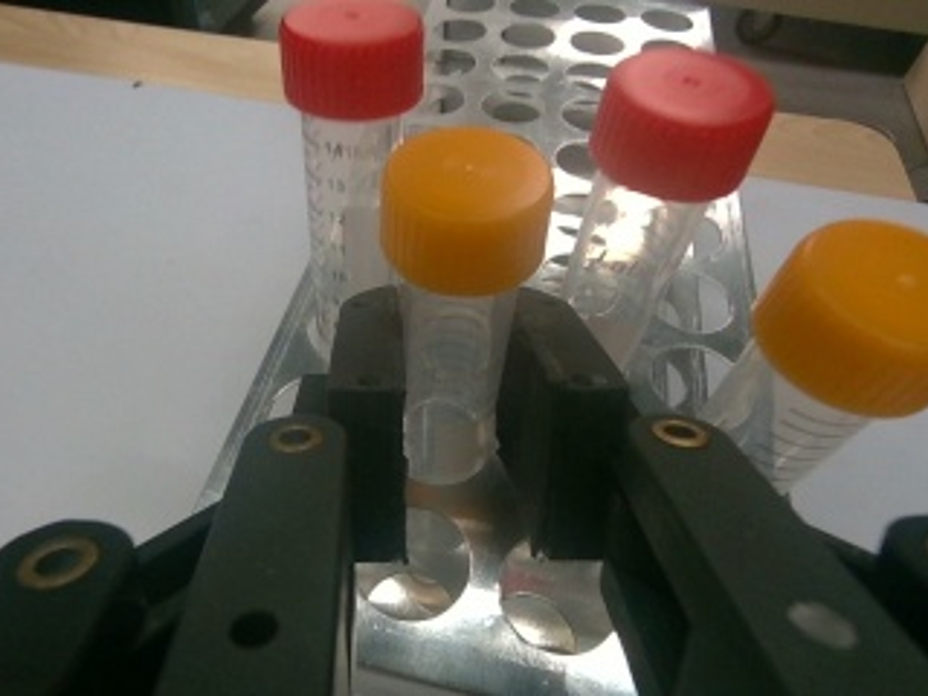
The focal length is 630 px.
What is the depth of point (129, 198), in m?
0.273
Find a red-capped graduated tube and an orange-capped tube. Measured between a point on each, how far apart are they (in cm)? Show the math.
Red-capped graduated tube: at (685, 108), depth ≈ 7.5 cm
Orange-capped tube: at (468, 178), depth ≈ 6.2 cm
Difference across the image ≈ 3.0 cm
Depth difference = 7.5 − 6.2 = 1.3 cm
Straight-line distance = √(difference across the image² + depth difference²) = √(3.0² + 1.3²) = 3.3 cm
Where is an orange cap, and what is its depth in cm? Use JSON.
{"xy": [877, 314], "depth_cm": 6.5}
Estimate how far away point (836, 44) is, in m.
1.778
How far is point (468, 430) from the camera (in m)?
0.091
